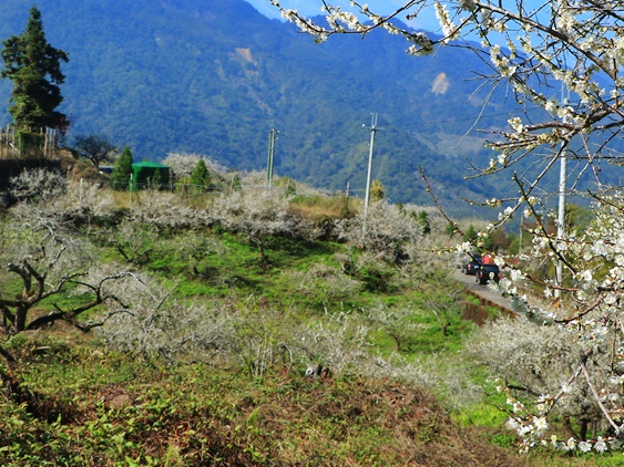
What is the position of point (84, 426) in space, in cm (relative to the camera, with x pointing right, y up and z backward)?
(-222, -187, -608)

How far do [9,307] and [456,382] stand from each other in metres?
8.18

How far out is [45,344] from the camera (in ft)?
32.5

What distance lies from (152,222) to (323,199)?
10.1 m

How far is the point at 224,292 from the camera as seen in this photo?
1790cm

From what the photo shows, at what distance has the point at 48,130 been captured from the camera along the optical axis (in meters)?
34.8

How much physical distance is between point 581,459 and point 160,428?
616 cm

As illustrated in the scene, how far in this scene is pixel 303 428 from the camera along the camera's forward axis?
7745 millimetres

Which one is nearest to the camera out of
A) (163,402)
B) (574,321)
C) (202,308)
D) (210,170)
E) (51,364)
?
(574,321)

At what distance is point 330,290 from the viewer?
775 inches

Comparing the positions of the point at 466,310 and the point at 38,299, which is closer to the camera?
the point at 38,299

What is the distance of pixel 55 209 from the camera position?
2067cm

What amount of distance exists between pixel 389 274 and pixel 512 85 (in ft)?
69.1

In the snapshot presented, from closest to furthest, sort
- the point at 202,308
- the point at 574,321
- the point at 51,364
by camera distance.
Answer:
the point at 574,321 → the point at 51,364 → the point at 202,308

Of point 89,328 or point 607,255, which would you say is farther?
point 89,328

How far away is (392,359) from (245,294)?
6274 millimetres

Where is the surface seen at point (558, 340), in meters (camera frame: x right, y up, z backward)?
(3.75, -1.61, -9.48)

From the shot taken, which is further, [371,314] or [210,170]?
[210,170]

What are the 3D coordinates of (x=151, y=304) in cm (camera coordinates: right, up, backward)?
(-296, -129, -1130)

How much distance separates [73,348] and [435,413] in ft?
19.2

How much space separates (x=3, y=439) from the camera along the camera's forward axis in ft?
17.7

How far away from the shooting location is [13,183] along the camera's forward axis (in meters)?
23.3

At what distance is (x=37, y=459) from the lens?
17.1ft
